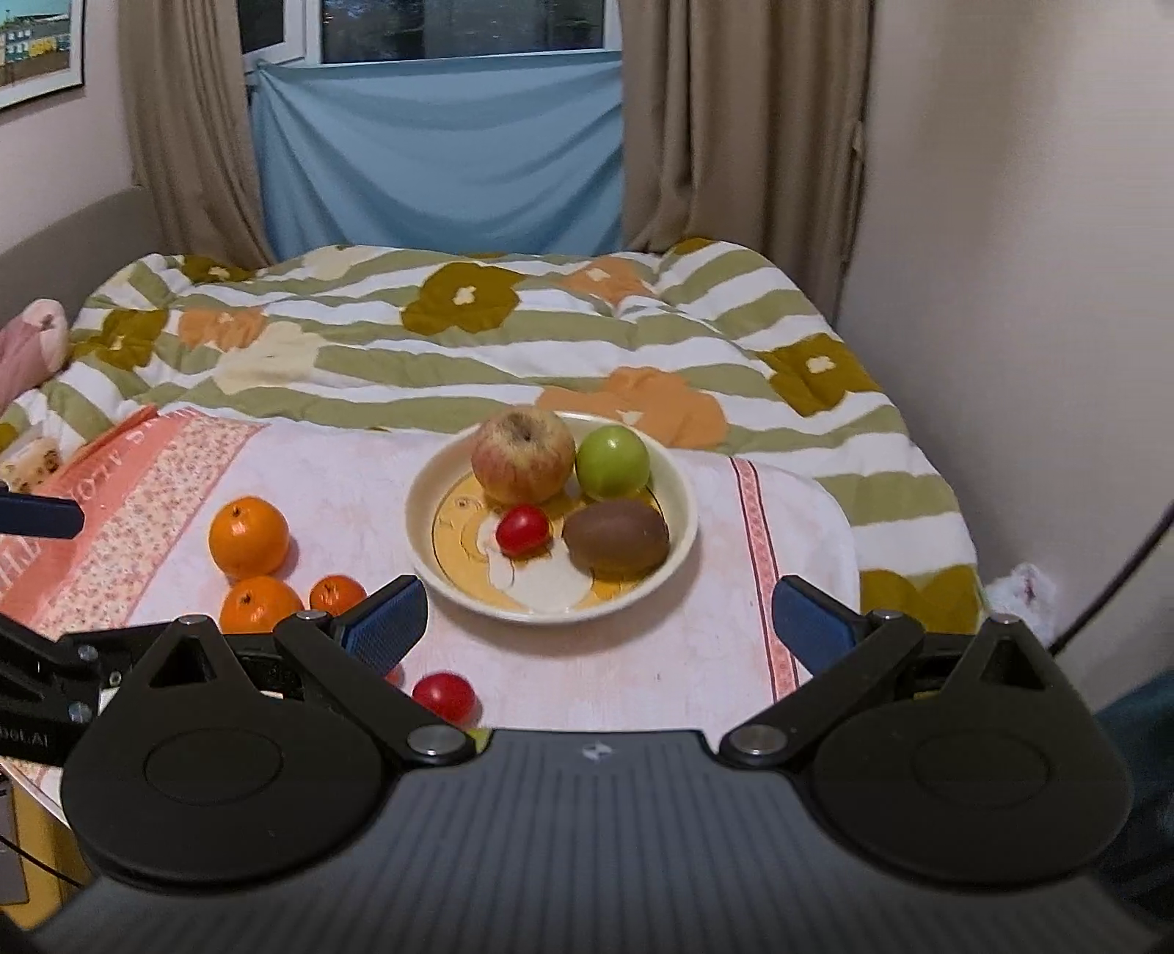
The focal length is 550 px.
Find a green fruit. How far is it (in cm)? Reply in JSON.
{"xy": [613, 465], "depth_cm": 37.5}
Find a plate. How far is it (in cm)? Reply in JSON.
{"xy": [446, 481], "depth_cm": 39.9}
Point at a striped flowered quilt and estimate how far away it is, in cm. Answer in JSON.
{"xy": [698, 346], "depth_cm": 90.8}
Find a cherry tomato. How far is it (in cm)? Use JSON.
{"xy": [446, 693], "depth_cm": 25.5}
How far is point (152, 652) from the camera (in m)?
0.063
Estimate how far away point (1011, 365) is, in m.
0.728
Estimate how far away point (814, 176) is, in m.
1.244
